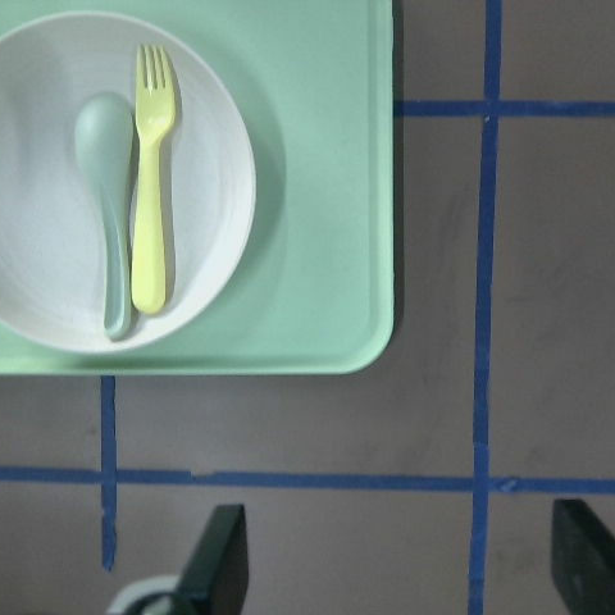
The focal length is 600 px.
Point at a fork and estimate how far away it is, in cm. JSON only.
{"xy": [154, 73], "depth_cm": 36.0}
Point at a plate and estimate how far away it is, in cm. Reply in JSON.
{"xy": [21, 223], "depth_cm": 38.0}
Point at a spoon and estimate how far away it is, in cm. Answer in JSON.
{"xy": [103, 133], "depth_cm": 35.9}
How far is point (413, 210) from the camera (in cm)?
37.7
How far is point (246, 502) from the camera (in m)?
0.395
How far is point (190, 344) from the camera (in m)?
0.387
